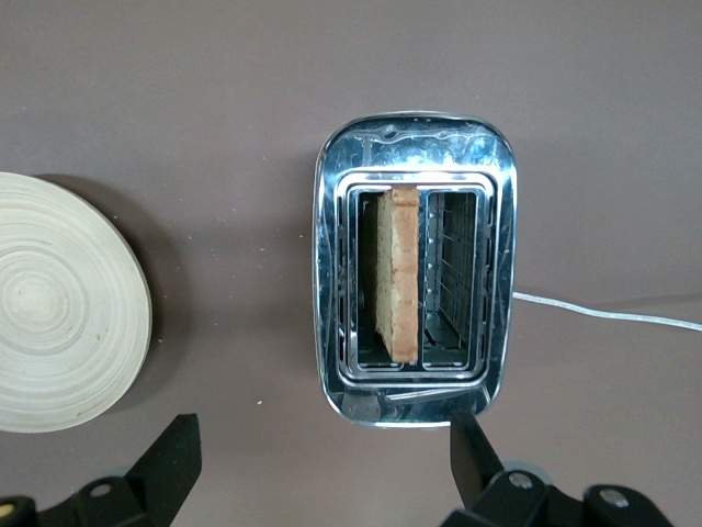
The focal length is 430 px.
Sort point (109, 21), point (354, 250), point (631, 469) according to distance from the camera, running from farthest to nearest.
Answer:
point (631, 469) > point (109, 21) > point (354, 250)

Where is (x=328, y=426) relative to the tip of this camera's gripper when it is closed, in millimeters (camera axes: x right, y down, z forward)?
(-21, 146, 378)

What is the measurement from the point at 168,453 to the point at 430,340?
30.0 cm

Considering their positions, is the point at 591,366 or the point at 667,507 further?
the point at 667,507

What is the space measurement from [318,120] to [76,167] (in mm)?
282

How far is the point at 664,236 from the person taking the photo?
497mm

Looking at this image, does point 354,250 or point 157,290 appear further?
point 157,290

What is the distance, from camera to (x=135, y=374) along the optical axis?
483 millimetres

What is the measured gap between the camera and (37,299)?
496 mm

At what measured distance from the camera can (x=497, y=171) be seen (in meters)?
0.311

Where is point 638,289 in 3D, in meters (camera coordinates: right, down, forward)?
(0.346, 0.029, 0.509)

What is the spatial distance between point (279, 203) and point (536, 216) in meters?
0.299

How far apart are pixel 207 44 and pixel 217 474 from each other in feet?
1.719

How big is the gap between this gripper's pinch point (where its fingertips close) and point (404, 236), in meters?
0.140

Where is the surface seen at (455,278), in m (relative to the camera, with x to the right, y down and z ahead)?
(0.093, 0.012, 0.389)

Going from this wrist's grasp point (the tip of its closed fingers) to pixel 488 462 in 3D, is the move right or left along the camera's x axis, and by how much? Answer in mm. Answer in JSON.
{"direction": "right", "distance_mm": 47}

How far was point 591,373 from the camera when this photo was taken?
0.530m

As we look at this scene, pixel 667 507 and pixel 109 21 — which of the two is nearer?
pixel 109 21

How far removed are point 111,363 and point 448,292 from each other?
395 millimetres

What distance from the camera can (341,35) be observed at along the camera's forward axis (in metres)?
0.455

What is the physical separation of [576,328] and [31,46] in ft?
2.295

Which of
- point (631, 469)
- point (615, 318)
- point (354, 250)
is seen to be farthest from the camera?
point (631, 469)

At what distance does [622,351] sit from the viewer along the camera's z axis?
52.4 cm

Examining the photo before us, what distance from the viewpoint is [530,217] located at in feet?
1.618

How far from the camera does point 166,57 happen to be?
458 mm

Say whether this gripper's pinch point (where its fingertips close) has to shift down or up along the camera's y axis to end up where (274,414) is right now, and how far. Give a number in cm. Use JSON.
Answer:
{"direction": "down", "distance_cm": 13.0}

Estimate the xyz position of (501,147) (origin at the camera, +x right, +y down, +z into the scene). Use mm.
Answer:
(108, -86, 309)
